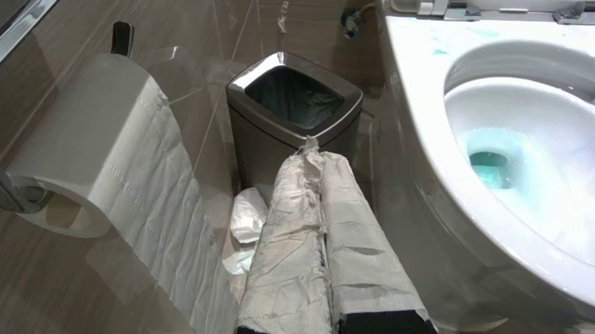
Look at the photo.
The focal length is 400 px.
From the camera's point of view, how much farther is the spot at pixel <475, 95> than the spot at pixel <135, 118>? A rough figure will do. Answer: 41 centimetres
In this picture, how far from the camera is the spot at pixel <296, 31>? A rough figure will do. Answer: 108 centimetres
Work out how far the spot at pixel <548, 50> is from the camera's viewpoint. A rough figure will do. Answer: 62 centimetres
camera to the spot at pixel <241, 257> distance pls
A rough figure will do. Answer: 81 centimetres
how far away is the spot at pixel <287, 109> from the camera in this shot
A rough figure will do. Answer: 83 centimetres
